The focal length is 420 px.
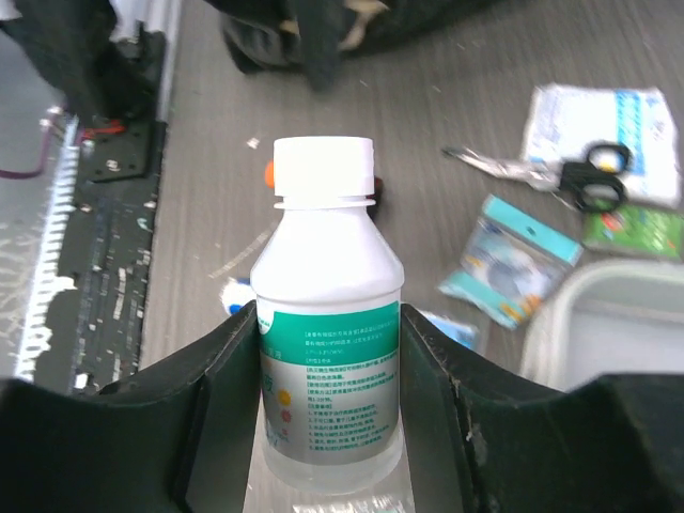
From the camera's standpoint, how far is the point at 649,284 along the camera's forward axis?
248 mm

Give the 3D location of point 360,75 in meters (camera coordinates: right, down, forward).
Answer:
(0.025, -0.190, 0.428)

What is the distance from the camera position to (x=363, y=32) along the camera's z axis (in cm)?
39.6

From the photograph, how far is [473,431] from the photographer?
62 mm

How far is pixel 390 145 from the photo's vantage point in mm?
394

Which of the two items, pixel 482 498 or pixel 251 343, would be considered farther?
pixel 251 343

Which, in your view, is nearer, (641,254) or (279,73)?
(641,254)

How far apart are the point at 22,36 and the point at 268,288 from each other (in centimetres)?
37.9

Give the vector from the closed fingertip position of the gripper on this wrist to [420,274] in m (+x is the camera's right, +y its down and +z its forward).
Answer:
(0.072, -0.007, 0.197)

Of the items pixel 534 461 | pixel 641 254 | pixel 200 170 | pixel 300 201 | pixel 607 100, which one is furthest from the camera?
pixel 200 170

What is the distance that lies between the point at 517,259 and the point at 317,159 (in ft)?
0.846

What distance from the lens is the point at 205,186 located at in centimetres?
42.1

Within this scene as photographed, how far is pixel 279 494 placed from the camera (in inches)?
12.29

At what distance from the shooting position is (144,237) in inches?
16.28

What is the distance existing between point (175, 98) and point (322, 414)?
457mm

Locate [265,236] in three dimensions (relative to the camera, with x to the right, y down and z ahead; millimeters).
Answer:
(-65, -23, 388)

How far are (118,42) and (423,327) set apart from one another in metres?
0.559

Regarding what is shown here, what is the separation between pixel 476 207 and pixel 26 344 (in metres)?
0.436

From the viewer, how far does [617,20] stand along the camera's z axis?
0.389 metres

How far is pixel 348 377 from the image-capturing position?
111 mm

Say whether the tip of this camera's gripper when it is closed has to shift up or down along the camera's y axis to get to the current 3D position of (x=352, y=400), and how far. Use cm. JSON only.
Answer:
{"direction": "down", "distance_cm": 1.9}

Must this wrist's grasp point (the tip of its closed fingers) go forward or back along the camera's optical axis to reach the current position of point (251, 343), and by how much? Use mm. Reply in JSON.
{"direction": "back", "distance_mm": 34}

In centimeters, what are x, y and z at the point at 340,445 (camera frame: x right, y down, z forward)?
(0.1, 5.0, 11.4)

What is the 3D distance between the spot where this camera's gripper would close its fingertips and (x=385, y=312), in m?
0.039

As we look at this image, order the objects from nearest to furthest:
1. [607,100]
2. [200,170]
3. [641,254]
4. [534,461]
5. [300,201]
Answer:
1. [534,461]
2. [300,201]
3. [641,254]
4. [607,100]
5. [200,170]

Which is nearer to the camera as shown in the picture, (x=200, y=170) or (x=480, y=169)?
(x=480, y=169)

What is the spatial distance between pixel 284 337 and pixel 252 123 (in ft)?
1.215
